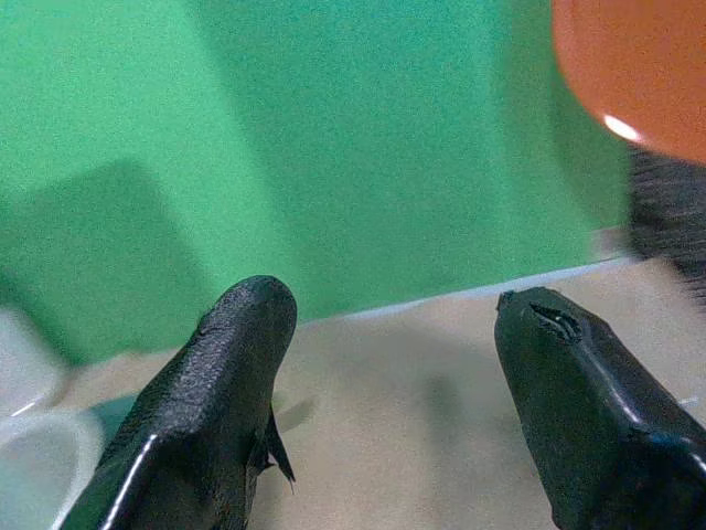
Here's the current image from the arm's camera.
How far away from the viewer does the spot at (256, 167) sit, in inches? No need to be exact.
Approximately 14 in.

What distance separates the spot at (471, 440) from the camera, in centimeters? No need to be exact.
Around 25 cm.

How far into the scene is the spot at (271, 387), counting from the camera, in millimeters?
It's roughly 88 mm from the lens.

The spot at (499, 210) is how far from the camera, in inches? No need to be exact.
14 in or so.

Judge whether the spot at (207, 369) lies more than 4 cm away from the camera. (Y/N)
Y

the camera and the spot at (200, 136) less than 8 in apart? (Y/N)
N

